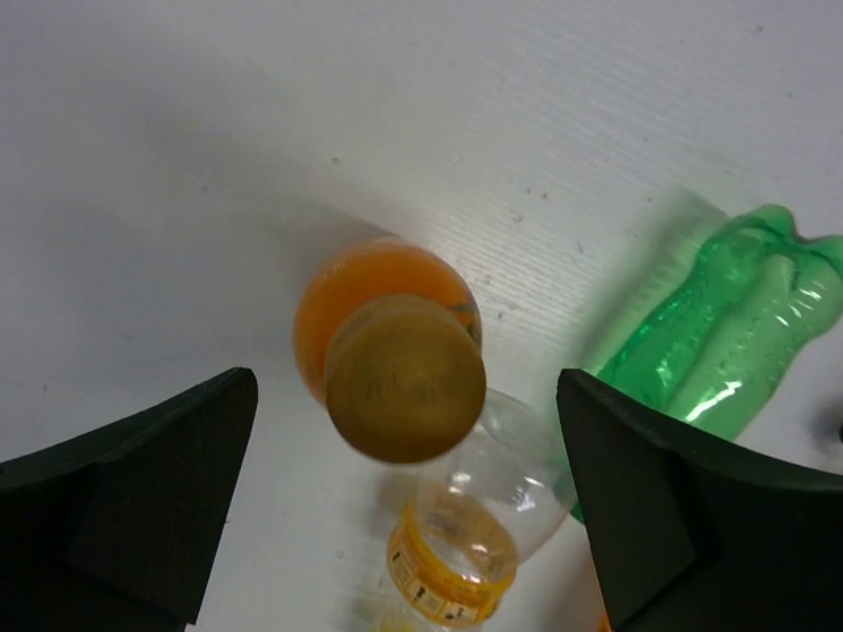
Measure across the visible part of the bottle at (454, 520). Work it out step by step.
Actual span: about 5.5 cm
Edge pixels: (415, 491), (516, 566)
Apparent span = sqrt((516 - 415)^2 + (566 - 491)^2) = 126 px
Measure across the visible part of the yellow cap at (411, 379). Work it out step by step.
Actual span: about 3.7 cm
Edge pixels: (327, 379), (485, 379)
Apparent span = 485 - 327 = 158 px
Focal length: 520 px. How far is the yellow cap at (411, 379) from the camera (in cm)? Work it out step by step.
Distance from the camera = focal length * actual span / apparent span = 520 * 3.7 / 158 = 12.2 cm
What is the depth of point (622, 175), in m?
0.24
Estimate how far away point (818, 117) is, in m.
0.25
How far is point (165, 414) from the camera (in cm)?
10.6
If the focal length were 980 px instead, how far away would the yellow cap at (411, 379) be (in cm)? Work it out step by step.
Distance from the camera = focal length * actual span / apparent span = 980 * 3.7 / 158 = 22.9 cm
